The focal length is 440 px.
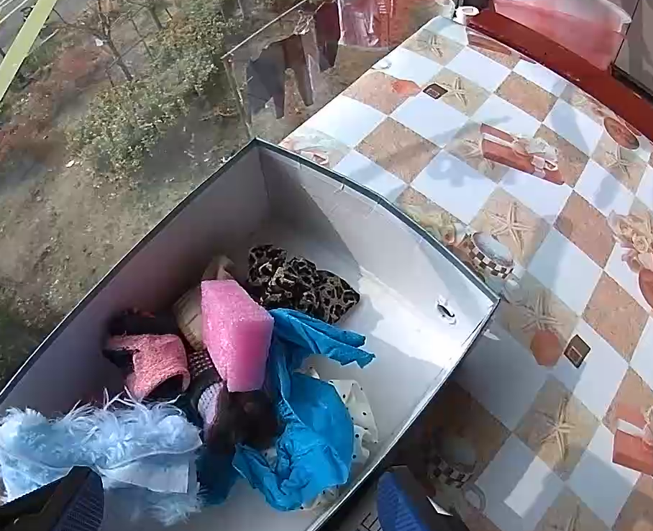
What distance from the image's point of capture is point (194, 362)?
289 mm

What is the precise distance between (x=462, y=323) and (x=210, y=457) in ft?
0.646

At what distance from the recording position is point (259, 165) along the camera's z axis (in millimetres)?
337

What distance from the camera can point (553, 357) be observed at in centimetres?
33.5

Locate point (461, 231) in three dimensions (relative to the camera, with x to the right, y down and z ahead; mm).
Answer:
(122, -34, 390)

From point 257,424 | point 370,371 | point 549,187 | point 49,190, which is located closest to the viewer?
point 257,424

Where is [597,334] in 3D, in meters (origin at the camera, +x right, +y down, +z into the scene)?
(0.247, 0.046, 0.344)

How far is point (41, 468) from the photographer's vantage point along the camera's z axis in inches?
7.33

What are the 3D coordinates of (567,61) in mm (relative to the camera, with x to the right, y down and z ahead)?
(458, -395, 678)

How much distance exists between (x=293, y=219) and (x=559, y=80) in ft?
1.348

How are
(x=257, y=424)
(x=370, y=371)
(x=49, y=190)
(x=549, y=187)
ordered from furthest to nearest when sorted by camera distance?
(x=49, y=190), (x=549, y=187), (x=370, y=371), (x=257, y=424)

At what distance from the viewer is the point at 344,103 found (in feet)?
1.527

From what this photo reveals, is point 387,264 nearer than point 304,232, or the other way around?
point 387,264

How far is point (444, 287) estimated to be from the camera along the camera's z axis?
296 mm

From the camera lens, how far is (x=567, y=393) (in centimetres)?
32.0

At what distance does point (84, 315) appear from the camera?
0.260 metres

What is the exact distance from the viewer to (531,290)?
1.190 feet

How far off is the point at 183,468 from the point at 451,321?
209mm

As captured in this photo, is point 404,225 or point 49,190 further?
point 49,190

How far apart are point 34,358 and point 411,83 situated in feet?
1.526

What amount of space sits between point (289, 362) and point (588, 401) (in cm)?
25.9

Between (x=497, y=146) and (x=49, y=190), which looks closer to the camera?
(x=497, y=146)

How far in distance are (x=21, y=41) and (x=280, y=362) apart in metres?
0.315
